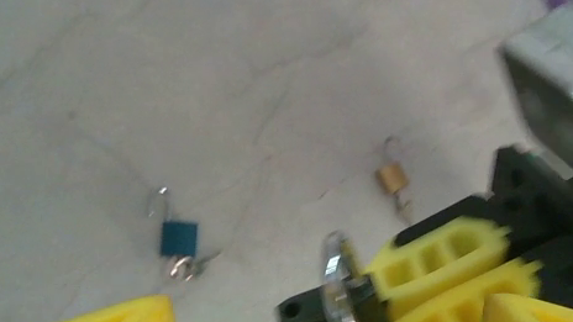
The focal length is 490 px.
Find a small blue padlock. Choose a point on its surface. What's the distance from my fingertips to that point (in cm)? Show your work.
Where the fingertips would meet: at (328, 320), depth ≈ 9.3 cm
Small blue padlock: at (178, 235), depth ≈ 33.8 cm
Forward = object depth - fingertip depth = 33.8 - 9.3 = 24.5 cm
Right of the fingertips ≈ -10.2 cm
Down from the fingertips ≈ 3.3 cm
Total distance = sqrt(forward^2 + right^2 + down^2) = sqrt(24.5^2 + (-10.2)^2 + 3.3^2) = 26.7 cm
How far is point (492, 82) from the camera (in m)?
0.564
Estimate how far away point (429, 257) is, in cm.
16.9
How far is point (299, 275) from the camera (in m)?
0.373
